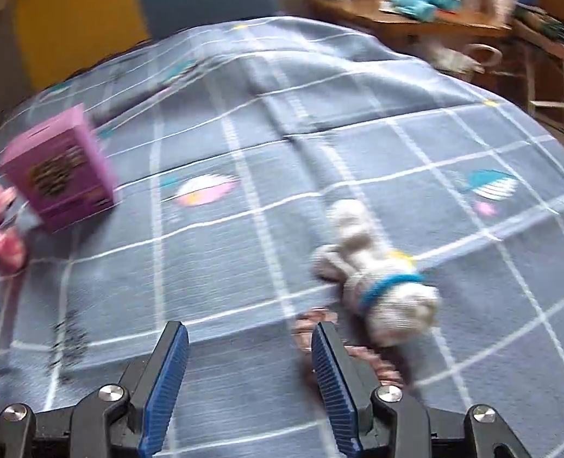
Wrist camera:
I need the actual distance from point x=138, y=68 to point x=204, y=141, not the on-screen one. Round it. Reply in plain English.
The distance is about 14 inches.
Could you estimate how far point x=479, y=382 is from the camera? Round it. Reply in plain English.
8 inches from the camera.
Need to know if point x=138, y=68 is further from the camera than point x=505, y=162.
yes
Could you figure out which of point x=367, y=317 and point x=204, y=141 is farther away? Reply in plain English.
Probably point x=204, y=141.
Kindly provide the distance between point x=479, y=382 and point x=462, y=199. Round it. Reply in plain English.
That's roughly 7 inches.
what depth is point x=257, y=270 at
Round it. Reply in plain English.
Roughly 11 inches from the viewpoint.
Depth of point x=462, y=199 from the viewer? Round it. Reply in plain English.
About 12 inches from the camera.
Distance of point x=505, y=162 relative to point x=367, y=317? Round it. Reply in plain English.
Roughly 12 inches in a straight line.
